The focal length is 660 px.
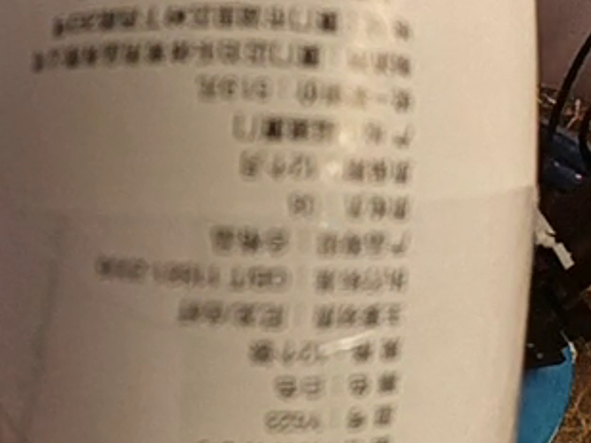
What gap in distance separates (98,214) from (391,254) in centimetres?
2.0

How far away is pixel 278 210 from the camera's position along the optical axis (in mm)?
43

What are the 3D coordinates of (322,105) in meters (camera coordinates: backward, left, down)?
(-0.043, -0.002, -0.008)

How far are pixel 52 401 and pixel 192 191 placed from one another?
0.019 meters

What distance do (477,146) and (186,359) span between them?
0.027 m

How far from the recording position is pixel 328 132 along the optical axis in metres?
0.043

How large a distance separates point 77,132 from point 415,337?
2.8 cm

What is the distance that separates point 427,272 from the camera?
0.156ft

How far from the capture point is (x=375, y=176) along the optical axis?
4.5 centimetres

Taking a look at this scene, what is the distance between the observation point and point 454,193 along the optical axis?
0.159ft

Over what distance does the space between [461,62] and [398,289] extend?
0.057 feet

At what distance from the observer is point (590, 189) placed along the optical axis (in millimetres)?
375

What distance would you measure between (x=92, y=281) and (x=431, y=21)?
0.030 meters

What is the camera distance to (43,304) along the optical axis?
45 millimetres

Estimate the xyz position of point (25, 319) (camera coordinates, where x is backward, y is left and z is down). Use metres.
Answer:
(-0.045, 0.020, 0.008)

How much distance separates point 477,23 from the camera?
48 millimetres

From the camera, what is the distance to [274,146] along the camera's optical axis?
0.042m

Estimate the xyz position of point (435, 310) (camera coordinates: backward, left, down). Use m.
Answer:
(-0.049, -0.011, 0.007)
